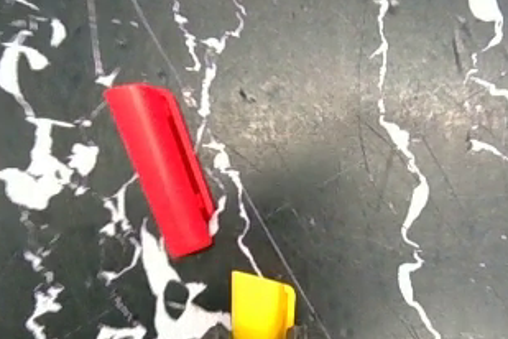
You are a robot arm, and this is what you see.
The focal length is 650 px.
**Question:** Of the left or right border of the picture, which does the red cap at x=163, y=167 sit away from?
**Answer:** Right.

**Question:** If this photo were rotated 180 degrees, which side of the red cap at x=163, y=167 would the yellow cap at x=258, y=334 be on: right or left?
**Answer:** Left.

**Question:** Which of the red cap at x=163, y=167 or the yellow cap at x=258, y=334 would a wiper moving upward from the image's bottom border reach sooner?
**Answer:** The yellow cap.

